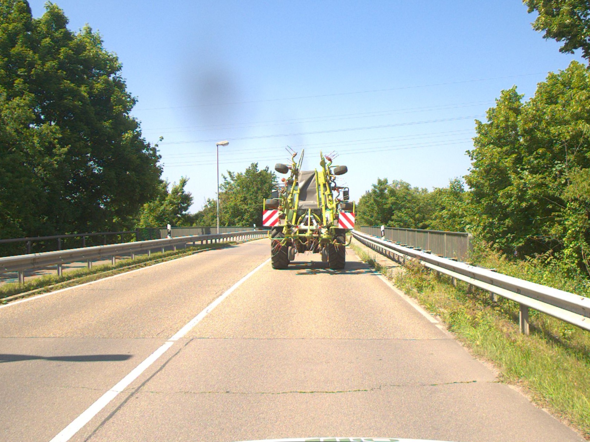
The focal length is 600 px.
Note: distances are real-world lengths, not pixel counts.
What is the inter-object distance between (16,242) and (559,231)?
18593 millimetres

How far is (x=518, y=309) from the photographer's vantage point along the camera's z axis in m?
8.70

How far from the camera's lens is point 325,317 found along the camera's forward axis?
29.8 ft

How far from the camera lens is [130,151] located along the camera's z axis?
29.8 meters

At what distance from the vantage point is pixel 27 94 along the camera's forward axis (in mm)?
24924

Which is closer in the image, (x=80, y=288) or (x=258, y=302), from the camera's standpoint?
(x=258, y=302)

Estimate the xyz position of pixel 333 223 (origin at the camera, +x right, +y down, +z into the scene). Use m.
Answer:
(1.06, 0.07, 16.49)

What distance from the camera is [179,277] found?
15.2 m

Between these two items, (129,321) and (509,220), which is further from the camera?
(509,220)

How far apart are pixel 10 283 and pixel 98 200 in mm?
17940

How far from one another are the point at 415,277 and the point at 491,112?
8.73 metres

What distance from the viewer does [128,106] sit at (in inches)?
1221

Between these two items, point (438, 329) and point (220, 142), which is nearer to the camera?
point (438, 329)

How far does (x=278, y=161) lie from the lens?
16.8m

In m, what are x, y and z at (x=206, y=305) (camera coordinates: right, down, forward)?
(-1.51, 1.38, 10.25)

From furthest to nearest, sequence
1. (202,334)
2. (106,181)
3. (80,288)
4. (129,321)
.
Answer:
1. (106,181)
2. (80,288)
3. (129,321)
4. (202,334)

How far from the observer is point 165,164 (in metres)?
33.1

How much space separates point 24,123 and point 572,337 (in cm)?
2419

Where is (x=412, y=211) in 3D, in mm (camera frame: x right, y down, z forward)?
(11531, -897, 58203)

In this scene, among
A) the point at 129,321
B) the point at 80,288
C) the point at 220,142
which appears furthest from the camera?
the point at 220,142

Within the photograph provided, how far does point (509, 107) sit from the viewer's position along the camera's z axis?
1805 centimetres

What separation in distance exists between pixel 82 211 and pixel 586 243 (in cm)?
2166

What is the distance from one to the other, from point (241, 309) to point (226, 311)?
33 centimetres
